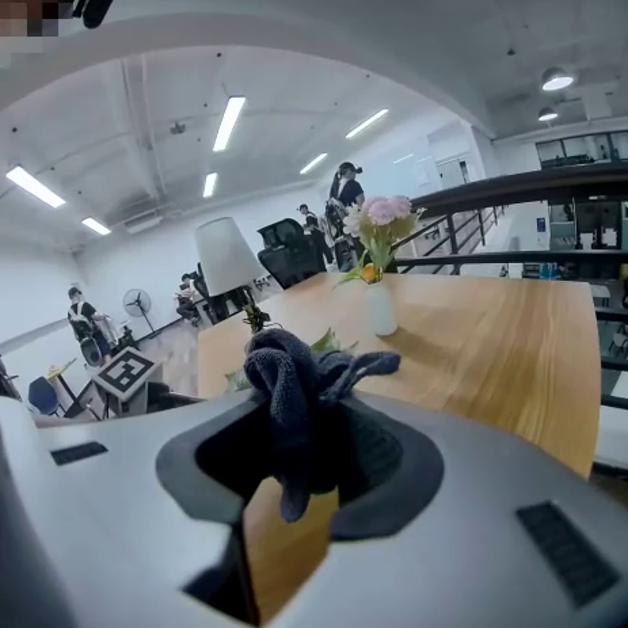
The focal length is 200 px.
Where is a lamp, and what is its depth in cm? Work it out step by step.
Position in the image: (229, 263)
Opposite edges: (207, 283), (260, 268)
Size in pixels = √((260 − 207)² + (283 − 268)²) = 55 px
Physical size ≈ 13.7 cm
Distance = focal length × physical size ÷ size in pixels = 200 × 13.7 ÷ 55 = 49.8 cm
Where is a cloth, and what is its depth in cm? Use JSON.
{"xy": [277, 365], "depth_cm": 7.8}
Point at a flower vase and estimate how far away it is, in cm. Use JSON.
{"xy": [380, 303], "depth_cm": 42.0}
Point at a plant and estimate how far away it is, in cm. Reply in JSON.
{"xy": [385, 220], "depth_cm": 32.7}
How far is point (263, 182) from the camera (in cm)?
535.1
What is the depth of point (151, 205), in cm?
415.5
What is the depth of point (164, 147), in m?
2.819
